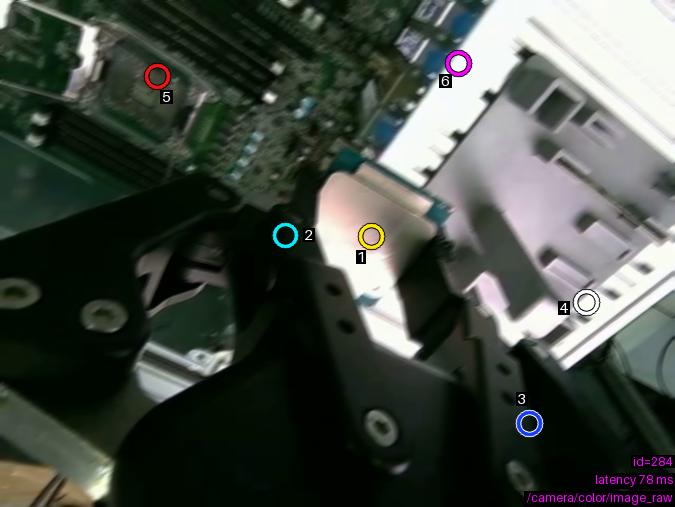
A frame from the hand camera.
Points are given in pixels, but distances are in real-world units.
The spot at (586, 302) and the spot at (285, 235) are 0.457 m apart.
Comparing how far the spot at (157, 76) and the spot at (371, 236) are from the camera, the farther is the spot at (157, 76).
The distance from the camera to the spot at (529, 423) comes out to 0.079 m.
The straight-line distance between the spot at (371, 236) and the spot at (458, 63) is 0.089 m.
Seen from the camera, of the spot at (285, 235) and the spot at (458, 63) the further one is the spot at (458, 63).
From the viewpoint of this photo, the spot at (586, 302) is 0.451 m away.
